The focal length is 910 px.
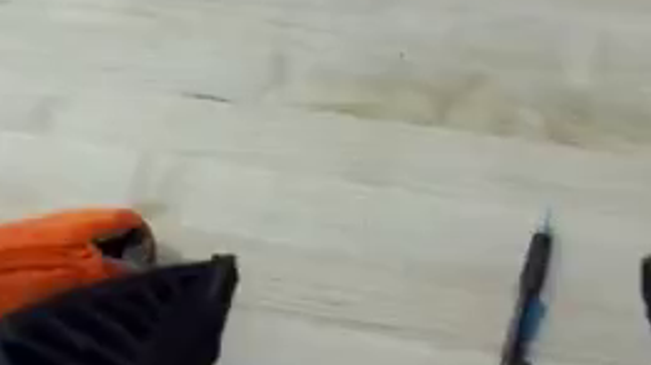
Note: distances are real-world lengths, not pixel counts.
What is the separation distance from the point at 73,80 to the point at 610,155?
0.34 metres

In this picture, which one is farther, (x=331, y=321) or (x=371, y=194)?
(x=371, y=194)

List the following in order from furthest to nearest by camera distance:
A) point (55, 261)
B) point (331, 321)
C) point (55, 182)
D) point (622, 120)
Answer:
point (55, 182), point (622, 120), point (331, 321), point (55, 261)

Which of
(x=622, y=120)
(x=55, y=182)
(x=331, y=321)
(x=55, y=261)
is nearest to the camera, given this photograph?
(x=55, y=261)

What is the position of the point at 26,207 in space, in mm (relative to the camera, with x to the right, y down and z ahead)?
(-177, 15, 567)

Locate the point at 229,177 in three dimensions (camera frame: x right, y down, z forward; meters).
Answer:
(-0.056, -0.003, 0.557)

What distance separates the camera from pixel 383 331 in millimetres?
493

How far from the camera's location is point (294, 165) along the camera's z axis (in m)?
0.56

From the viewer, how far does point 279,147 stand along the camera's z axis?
1.845ft

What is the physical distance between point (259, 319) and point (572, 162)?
0.20 meters

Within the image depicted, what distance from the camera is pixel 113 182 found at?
22.34 inches

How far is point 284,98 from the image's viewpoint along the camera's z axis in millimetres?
580

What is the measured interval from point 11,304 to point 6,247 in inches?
1.15

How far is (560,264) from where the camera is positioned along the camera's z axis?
1.625ft

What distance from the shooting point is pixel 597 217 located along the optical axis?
506 mm

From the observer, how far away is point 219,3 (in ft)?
2.06

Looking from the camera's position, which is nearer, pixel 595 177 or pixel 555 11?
pixel 595 177

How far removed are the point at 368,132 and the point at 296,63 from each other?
0.07 metres

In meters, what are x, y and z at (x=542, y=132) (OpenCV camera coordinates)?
(0.132, -0.030, 0.540)

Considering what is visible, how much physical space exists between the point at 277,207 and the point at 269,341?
0.272 feet

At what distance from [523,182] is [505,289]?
0.226 ft

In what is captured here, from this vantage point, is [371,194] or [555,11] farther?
[555,11]

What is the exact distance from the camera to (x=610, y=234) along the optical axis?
0.50 meters
